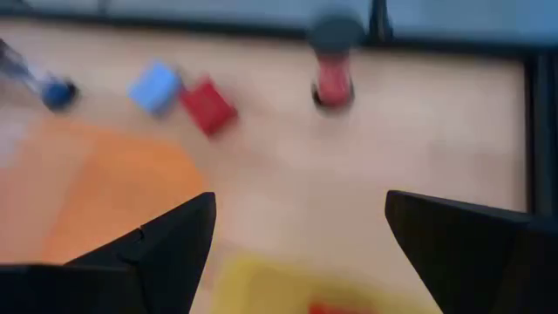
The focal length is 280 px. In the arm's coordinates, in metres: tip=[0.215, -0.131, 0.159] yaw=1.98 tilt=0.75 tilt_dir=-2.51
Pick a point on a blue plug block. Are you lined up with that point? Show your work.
Blue plug block: at (153, 91)
Where the gripper would land if lowered straight down: (324, 240)
Error right in the picture ≈ -0.190 m
Error up in the picture ≈ 0.171 m
Picture right, in the arm's axes = (cos(yaw), sin(yaw)) = (cos(1.98), sin(1.98)) = (-0.398, 0.917)
Picture up, in the arm's axes = (-sin(yaw), cos(yaw)) = (-0.917, -0.398)
Move = error right * picture right + error up * picture up = -0.190 * (-0.398, 0.917) + 0.171 * (-0.917, -0.398) = (-0.081, -0.242) m
Goal = tip + move = (0.215, -0.131) + (-0.081, -0.242) = (0.134, -0.373) m
Distance to move = sqrt((-0.081)^2 + (-0.242)^2) = 0.255 m
Lined up (within 0.02 m)? 0.255 >= 0.02, so no
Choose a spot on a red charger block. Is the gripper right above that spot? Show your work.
Red charger block: at (212, 112)
Where the gripper would land if lowered straight down: (324, 240)
Error right in the picture ≈ -0.113 m
Error up in the picture ≈ 0.134 m
Picture right, in the arm's axes = (cos(yaw), sin(yaw)) = (cos(1.98), sin(1.98)) = (-0.398, 0.917)
Picture up, in the arm's axes = (-sin(yaw), cos(yaw)) = (-0.917, -0.398)
Move = error right * picture right + error up * picture up = -0.113 * (-0.398, 0.917) + 0.134 * (-0.917, -0.398) = (-0.078, -0.157) m
Goal = tip + move = (0.215, -0.131) + (-0.078, -0.157) = (0.137, -0.288) m
Distance to move = sqrt((-0.078)^2 + (-0.157)^2) = 0.175 m
Lined up (within 0.02 m)? 0.175 >= 0.02, so no
